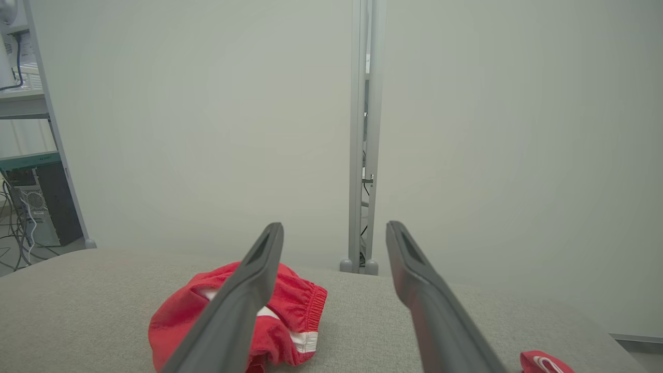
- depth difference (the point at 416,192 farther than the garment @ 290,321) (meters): 0.428
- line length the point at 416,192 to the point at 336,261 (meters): 0.306
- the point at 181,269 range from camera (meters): 0.467
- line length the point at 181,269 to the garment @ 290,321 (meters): 0.325
